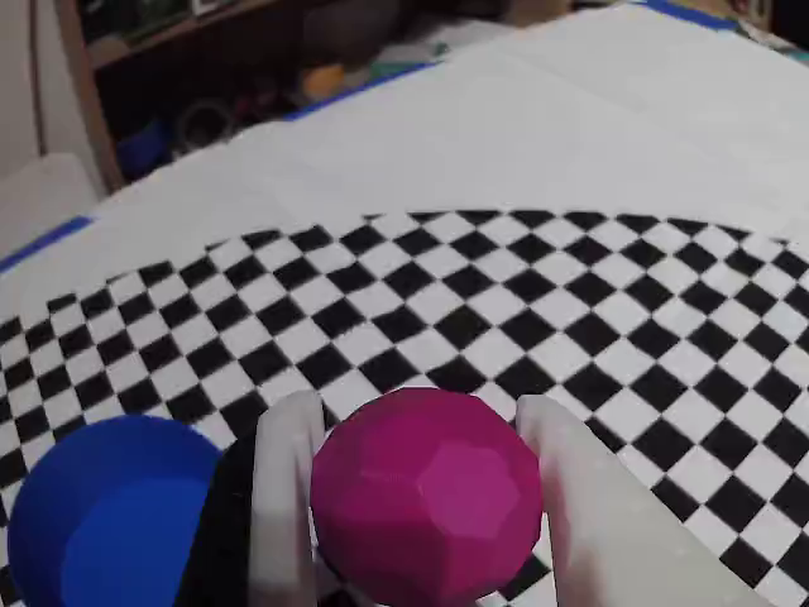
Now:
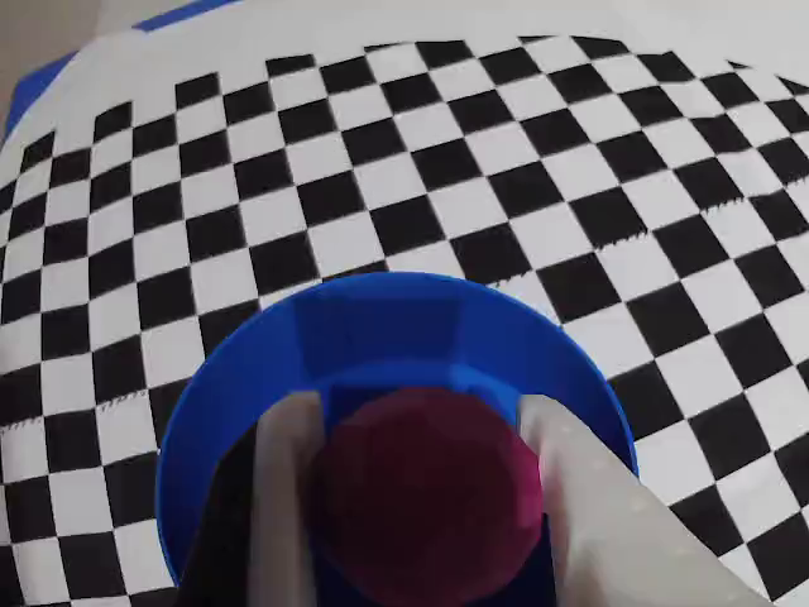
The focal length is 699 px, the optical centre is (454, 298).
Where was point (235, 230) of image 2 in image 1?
[42, 421]
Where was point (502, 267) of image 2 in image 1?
[197, 412]
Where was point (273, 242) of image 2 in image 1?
[65, 424]
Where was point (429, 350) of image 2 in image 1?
[153, 469]
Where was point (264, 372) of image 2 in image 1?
[62, 493]
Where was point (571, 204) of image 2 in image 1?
[239, 360]
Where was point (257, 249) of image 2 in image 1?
[57, 430]
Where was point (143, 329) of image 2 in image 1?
[0, 490]
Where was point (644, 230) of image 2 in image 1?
[288, 364]
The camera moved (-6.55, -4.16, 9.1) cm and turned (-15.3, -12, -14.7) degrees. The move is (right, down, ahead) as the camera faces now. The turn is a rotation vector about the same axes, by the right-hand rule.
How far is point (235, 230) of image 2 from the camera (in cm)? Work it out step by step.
In image 1: (42, 421)
Lens distortion: too large to triangulate
Depth: about 22.2 cm
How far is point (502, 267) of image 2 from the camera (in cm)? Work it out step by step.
In image 1: (197, 412)
Lens distortion: too large to triangulate
Depth: about 21.0 cm
